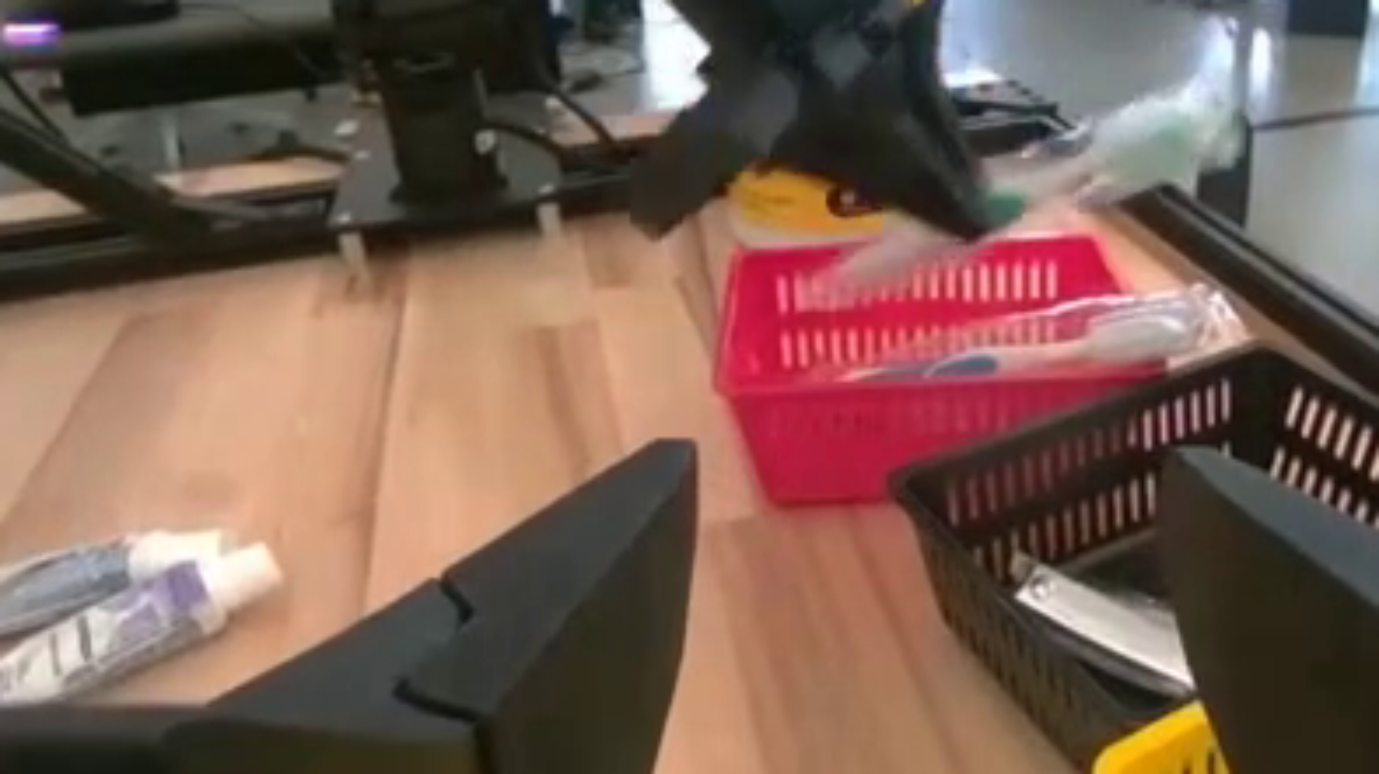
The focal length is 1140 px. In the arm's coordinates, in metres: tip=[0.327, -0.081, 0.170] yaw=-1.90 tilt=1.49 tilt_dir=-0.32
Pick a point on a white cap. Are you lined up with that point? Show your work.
White cap: pixel (243, 576)
Going straight down, the gripper lands: below the picture
Offset right in the picture ≈ -0.211 m
Offset up in the picture ≈ 0.198 m
Picture right, in the arm's axes = (cos(yaw), sin(yaw)) = (cos(-1.90), sin(-1.90)) = (-0.323, -0.946)
Picture up, in the arm's axes = (-sin(yaw), cos(yaw)) = (0.946, -0.323)
Move = offset right × picture right + offset up × picture up = -0.211 × (-0.323, -0.946) + 0.198 × (0.946, -0.323) = (0.255, 0.136) m
Target = tip + move = (0.327, -0.081) + (0.255, 0.136) = (0.582, 0.055) m
Distance to move = √(0.255² + 0.136²) = 0.289 m
Lined up (within 0.02 m)? 0.289 ≥ 0.02, so no
